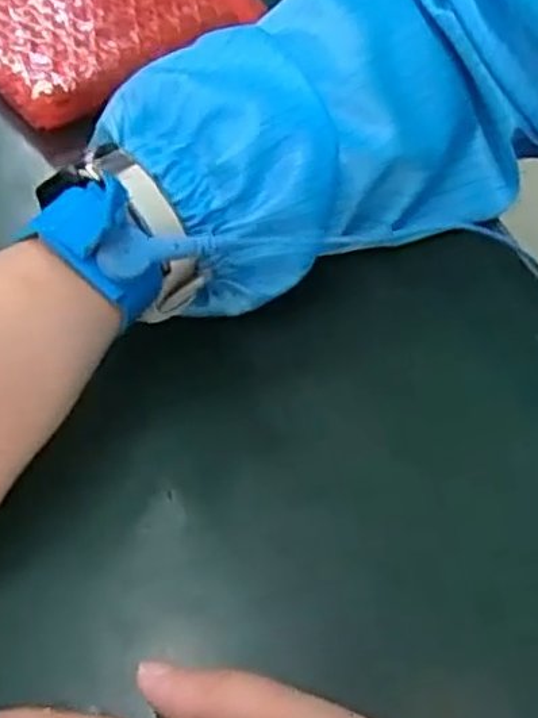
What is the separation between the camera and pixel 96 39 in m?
0.394

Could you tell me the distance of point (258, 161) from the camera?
277mm

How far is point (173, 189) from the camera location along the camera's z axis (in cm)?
27.4

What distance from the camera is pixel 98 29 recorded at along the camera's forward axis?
39.9 centimetres

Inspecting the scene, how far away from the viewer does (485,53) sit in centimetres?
29.3

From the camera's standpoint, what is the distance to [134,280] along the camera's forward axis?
0.273 metres

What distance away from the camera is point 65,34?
39.7 cm

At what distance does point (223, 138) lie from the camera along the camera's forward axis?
0.894 ft

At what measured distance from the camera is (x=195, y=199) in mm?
275

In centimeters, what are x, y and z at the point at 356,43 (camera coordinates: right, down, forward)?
(3.2, -11.5, 30.4)

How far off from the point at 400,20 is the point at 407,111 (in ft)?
0.129

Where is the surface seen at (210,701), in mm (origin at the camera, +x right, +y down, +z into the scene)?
(-14, 84, 220)

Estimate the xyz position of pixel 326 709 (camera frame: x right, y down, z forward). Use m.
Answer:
(0.014, 0.084, 0.215)
